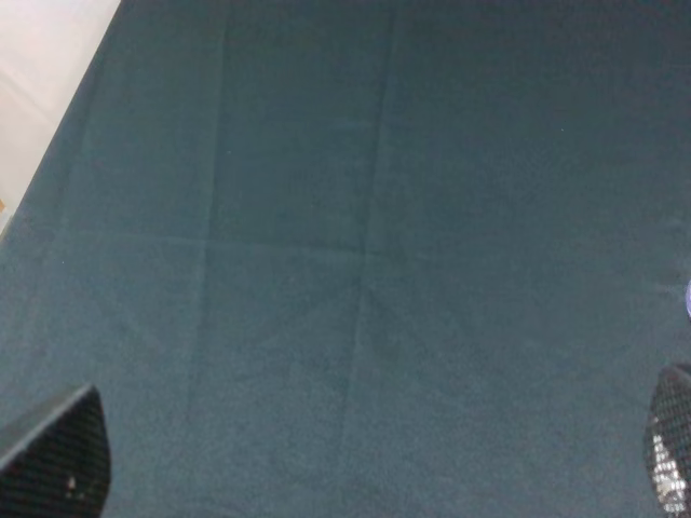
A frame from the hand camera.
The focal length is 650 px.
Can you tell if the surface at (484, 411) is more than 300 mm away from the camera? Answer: Yes.
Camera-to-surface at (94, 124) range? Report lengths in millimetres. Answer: ~468 mm.
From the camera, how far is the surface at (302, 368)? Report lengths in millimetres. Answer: ~371 mm.
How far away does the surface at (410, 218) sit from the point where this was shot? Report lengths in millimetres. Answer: ~429 mm.
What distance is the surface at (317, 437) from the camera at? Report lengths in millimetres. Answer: ~351 mm.
